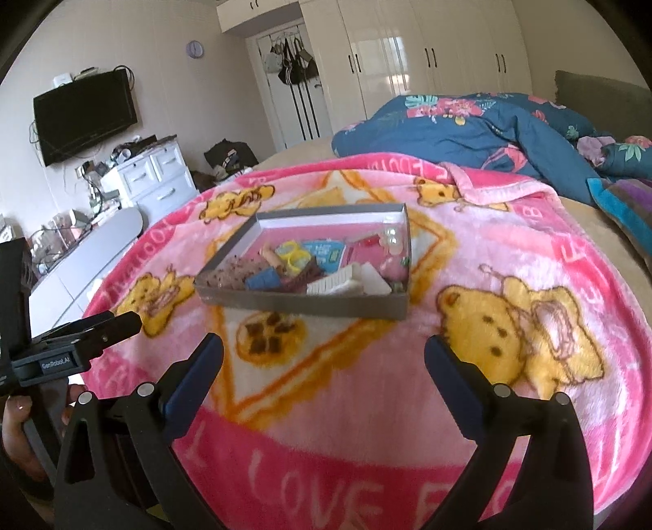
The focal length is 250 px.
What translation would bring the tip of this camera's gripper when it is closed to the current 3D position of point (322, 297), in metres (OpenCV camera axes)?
(-0.003, -0.005, 0.143)

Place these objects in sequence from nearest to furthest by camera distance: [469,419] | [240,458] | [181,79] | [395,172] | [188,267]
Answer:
1. [469,419]
2. [240,458]
3. [188,267]
4. [395,172]
5. [181,79]

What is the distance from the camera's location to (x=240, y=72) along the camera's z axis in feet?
7.516

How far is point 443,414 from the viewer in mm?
164

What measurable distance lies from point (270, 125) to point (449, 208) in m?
3.415

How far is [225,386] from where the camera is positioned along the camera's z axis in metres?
0.230

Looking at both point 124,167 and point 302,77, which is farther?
point 302,77

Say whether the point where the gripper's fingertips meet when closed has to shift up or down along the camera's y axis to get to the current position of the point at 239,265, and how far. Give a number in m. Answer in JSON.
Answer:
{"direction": "up", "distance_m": 0.040}

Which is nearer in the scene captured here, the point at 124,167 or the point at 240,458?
the point at 240,458

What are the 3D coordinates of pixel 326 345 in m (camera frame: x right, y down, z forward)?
(0.003, 0.082, 0.255)

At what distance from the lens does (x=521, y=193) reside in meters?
0.388

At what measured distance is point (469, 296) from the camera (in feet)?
0.858

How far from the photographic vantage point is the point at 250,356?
26.0 centimetres

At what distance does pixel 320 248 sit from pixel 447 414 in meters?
0.305

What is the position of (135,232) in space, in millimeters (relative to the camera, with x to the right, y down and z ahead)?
(-1031, -195, 1070)

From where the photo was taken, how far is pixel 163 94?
139.1 cm

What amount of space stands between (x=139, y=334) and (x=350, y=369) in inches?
12.34

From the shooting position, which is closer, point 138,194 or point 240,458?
point 240,458

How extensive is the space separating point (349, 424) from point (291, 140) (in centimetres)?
364.6

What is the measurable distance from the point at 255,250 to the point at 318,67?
2.592 meters

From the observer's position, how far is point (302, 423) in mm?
188

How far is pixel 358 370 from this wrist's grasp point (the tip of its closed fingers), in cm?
11.6

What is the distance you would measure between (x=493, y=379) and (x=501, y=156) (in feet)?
1.962

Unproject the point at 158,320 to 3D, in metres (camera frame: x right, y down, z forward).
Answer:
(-0.263, 0.084, 0.329)

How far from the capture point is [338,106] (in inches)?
89.53

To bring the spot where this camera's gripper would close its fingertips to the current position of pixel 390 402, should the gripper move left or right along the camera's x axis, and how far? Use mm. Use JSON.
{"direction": "right", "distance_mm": 56}

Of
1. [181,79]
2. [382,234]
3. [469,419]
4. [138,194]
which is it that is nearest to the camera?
[469,419]
